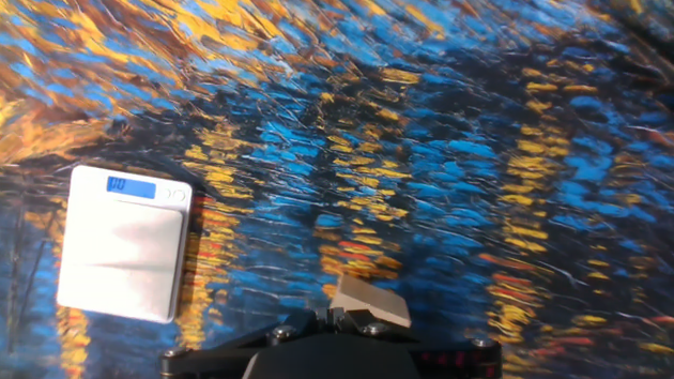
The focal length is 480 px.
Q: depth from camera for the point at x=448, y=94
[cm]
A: 40.4 centimeters from the camera.
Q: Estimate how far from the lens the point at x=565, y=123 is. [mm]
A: About 402 millimeters from the camera.
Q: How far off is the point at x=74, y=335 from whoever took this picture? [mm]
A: 444 millimeters, roughly.
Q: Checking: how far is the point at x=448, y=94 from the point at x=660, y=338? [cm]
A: Somewhere around 27.8 centimeters.
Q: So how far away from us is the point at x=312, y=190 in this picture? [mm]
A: Roughly 417 millimeters from the viewpoint.
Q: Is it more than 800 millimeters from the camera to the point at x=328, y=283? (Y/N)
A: N
